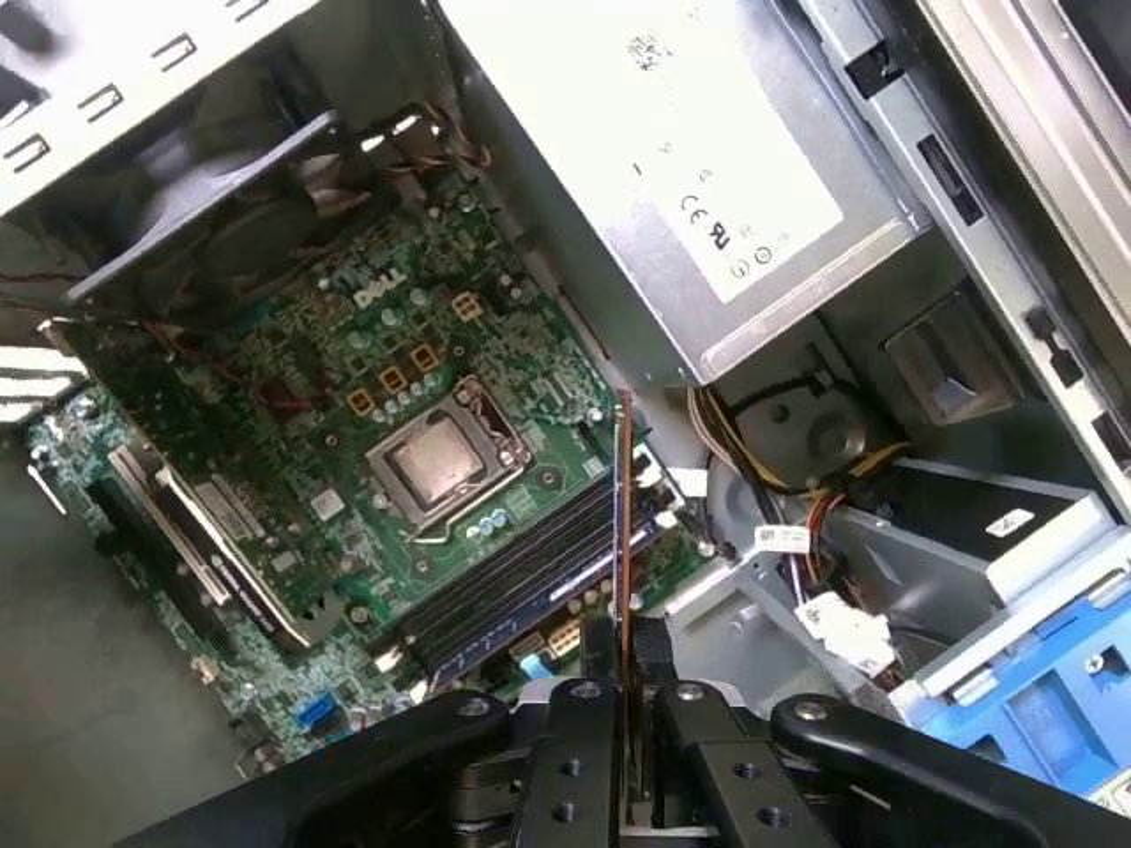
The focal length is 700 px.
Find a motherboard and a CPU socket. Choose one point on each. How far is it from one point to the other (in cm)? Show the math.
Motherboard: at (347, 486), depth ≈ 33.9 cm
CPU socket: at (456, 451), depth ≈ 33.5 cm
Offset across the image ≈ 5.7 cm
Depth offset = 33.9 − 33.5 = 0.4 cm
Straight-line distance = √(offset across the image² + depth offset²) = √(5.7² + 0.4²) = 5.7 cm
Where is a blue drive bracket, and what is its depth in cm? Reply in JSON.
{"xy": [1054, 719], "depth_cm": 20.0}
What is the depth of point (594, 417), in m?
0.33
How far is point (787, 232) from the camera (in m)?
0.20
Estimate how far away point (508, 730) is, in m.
0.11
